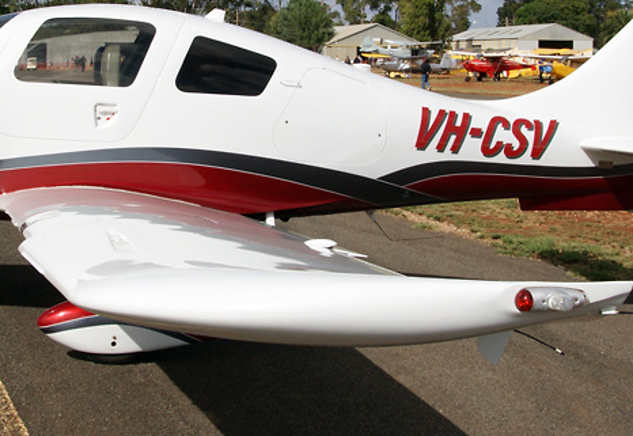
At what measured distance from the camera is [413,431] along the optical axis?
4422mm

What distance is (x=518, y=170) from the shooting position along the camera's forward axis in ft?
20.8

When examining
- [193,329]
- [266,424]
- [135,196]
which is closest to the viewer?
[193,329]

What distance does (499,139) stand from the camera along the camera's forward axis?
6184mm

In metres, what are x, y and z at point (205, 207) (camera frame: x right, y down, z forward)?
(-0.80, -0.08, 5.51)

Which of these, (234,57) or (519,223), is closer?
(234,57)

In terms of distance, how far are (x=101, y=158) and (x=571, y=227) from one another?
7.20m

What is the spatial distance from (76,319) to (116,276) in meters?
1.48

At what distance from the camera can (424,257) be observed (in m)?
8.29

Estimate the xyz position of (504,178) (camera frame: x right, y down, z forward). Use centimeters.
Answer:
(148, -32, 631)

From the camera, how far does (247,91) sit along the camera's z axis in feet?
17.8

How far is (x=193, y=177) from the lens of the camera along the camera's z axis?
544 centimetres

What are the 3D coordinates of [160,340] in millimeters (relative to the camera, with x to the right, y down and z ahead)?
(-902, 699, 4442)

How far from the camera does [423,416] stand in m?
4.62

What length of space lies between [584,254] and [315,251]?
5.33m

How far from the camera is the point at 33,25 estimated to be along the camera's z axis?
17.2ft

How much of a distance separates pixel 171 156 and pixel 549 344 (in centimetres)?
307

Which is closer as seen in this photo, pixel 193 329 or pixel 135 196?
pixel 193 329

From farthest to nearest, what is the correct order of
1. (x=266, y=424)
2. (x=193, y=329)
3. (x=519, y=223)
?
(x=519, y=223) > (x=266, y=424) > (x=193, y=329)

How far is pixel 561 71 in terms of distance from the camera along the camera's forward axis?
56296 millimetres

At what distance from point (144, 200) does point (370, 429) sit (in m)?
2.12

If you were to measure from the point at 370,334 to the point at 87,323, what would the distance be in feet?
7.97
